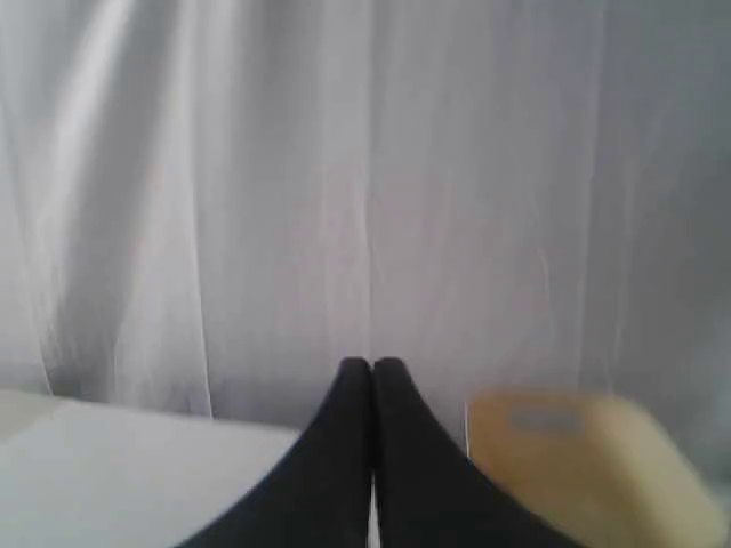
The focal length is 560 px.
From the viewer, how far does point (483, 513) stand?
6.5 centimetres

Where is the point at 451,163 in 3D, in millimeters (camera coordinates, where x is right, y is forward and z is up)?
(88, 560, 85)

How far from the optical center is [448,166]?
561 mm

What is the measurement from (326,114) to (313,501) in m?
0.54

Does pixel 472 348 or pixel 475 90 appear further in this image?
pixel 472 348

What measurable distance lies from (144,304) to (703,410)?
63.6 centimetres

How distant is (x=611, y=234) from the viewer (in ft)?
1.79

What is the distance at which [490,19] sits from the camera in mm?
514

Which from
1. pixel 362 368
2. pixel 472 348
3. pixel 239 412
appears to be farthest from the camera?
pixel 239 412

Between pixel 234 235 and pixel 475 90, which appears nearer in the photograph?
pixel 475 90

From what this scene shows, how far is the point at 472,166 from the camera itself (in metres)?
0.56

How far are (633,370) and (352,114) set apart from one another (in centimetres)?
38.7

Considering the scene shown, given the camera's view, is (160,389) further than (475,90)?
Yes

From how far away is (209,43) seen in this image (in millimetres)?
585

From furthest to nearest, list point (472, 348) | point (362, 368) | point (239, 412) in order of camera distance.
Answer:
point (239, 412), point (472, 348), point (362, 368)

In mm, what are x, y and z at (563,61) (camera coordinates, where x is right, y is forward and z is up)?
(180, 509, 169)

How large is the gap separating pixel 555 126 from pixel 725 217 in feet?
0.57

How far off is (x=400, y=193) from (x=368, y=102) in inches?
3.83

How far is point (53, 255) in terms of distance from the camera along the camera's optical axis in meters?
0.71

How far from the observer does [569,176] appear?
1.762ft

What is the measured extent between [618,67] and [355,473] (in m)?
0.52

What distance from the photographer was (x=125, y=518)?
568mm

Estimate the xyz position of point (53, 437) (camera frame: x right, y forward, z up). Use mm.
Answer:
(-386, 706, -235)
